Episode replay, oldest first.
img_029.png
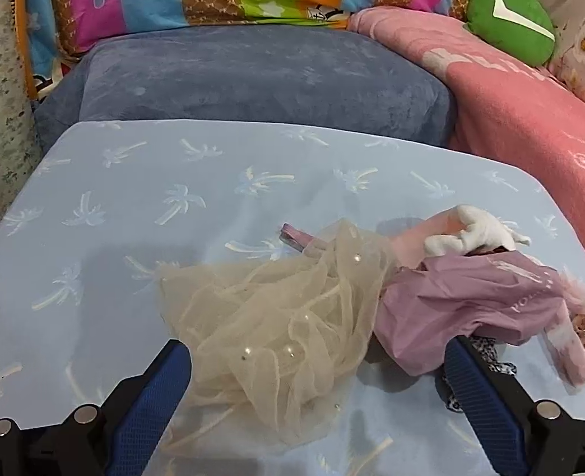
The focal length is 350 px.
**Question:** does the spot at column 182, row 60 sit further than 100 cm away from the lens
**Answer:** nope

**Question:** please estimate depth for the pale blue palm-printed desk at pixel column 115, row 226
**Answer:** 26.6 cm

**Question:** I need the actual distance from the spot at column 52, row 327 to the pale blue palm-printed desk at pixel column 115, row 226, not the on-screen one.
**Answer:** 10.3 cm

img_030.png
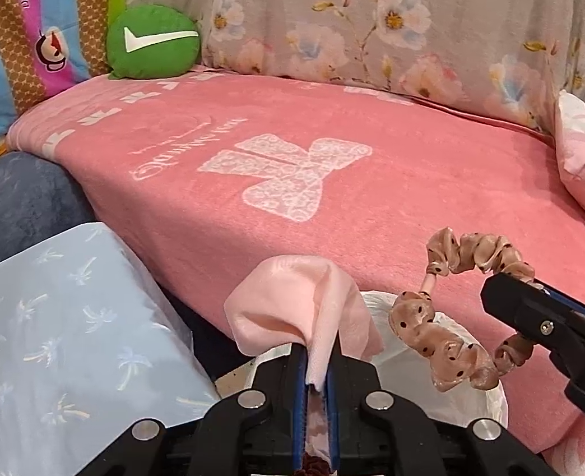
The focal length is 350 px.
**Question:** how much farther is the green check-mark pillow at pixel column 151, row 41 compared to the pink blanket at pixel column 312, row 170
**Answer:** 44.6 cm

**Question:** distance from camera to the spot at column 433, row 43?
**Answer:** 72.7 cm

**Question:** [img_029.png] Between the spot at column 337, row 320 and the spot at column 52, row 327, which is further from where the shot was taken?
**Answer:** the spot at column 52, row 327

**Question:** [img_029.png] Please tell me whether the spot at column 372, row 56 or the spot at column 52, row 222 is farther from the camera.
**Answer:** the spot at column 372, row 56

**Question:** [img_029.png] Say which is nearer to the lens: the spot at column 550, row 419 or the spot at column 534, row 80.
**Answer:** the spot at column 550, row 419

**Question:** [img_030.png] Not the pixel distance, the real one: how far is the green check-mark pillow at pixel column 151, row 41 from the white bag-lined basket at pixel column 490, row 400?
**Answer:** 129.4 cm

